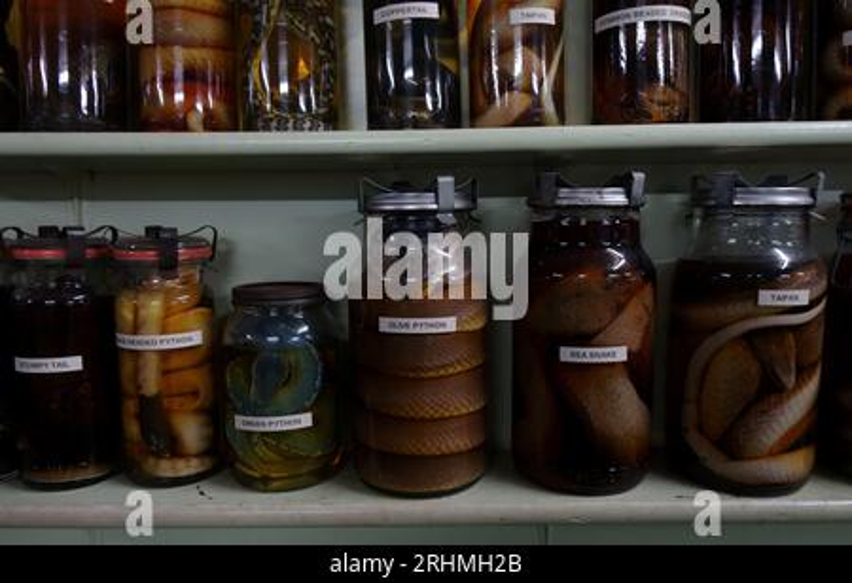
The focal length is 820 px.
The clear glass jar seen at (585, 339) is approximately 111 mm in width.
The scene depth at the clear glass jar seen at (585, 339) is 654 mm.
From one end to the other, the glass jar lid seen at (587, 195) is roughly 94 mm.
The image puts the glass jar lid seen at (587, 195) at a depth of 652 mm.
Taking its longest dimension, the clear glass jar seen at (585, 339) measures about 248 mm.
